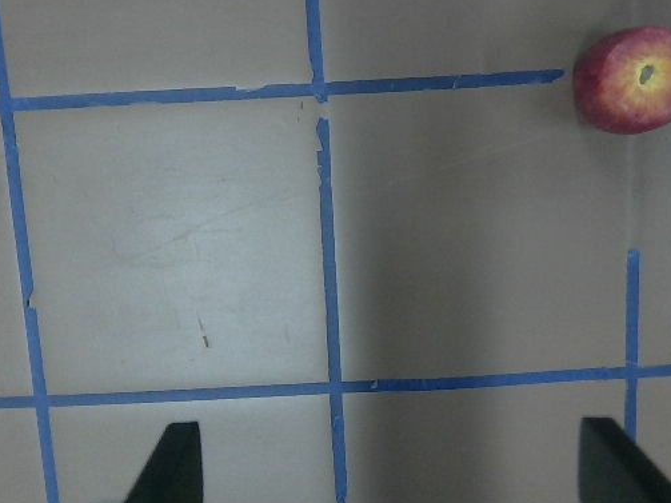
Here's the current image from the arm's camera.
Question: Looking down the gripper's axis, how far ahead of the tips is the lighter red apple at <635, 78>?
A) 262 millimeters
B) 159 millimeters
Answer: A)

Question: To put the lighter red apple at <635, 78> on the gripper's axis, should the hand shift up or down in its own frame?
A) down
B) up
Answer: B)

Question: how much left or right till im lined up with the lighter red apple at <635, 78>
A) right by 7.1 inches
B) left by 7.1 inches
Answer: A)

